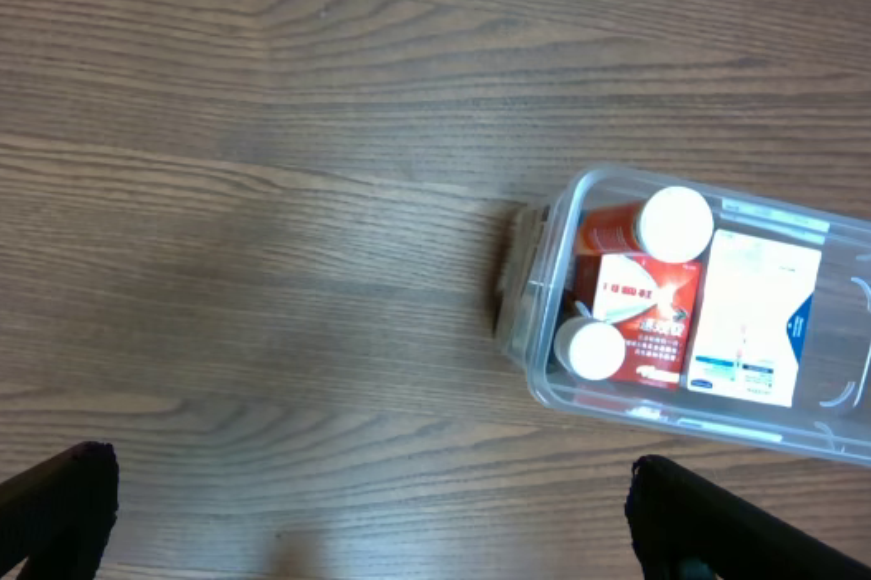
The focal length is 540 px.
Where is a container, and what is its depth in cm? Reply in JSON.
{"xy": [837, 423], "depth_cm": 41.3}
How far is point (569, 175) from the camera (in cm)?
37.6
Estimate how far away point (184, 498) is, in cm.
36.7
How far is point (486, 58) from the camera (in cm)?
36.5
